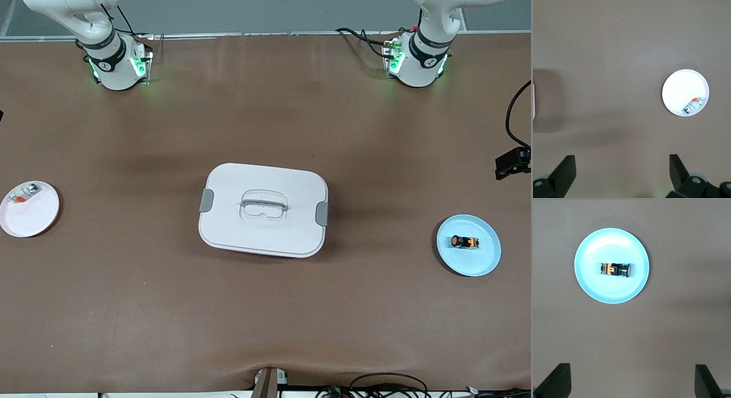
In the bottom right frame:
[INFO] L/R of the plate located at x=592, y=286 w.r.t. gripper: Left
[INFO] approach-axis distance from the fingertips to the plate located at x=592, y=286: 38.8 cm
